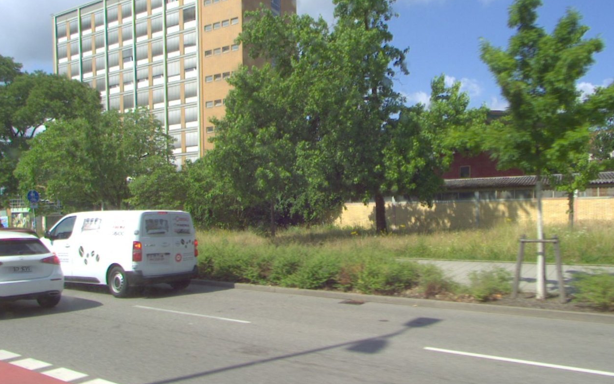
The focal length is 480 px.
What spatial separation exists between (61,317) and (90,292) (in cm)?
321

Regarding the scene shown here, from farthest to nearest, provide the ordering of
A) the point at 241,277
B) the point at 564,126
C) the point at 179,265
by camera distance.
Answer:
the point at 241,277 → the point at 179,265 → the point at 564,126

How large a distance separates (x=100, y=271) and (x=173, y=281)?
161 centimetres

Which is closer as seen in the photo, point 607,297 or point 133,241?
point 607,297

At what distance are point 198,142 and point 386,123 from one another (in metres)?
53.7

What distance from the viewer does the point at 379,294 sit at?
989 centimetres

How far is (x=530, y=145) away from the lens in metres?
8.63

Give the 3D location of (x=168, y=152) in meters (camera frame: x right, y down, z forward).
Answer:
(-9.14, -2.47, 31.84)

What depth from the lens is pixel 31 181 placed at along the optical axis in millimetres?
26798

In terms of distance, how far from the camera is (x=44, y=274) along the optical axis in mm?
8548

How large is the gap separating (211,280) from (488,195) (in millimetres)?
21035

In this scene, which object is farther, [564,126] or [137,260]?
[137,260]

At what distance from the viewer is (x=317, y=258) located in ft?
35.8

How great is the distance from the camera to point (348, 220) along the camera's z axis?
33.0 meters

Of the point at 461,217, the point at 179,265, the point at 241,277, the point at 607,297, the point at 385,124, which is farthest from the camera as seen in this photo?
the point at 461,217

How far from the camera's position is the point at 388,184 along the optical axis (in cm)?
2042

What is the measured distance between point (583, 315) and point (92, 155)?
50.4 feet

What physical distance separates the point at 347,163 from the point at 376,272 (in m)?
10.8

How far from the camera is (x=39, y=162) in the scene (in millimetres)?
27072

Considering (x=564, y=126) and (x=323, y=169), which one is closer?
(x=564, y=126)

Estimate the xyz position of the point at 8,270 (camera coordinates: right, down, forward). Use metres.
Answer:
(-5.10, 1.29, 8.08)

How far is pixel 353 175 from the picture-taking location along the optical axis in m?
21.7

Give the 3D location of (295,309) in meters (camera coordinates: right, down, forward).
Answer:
(-0.20, 2.10, 8.72)
